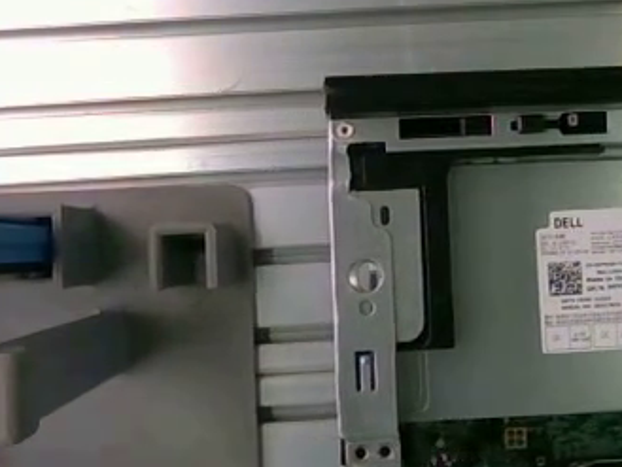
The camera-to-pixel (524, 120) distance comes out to 20.9 cm.
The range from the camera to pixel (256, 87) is 38.3 cm.
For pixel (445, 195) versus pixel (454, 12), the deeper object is pixel (454, 12).
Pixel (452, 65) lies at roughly 37.7 cm from the camera.
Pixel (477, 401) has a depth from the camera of 22.0 cm.
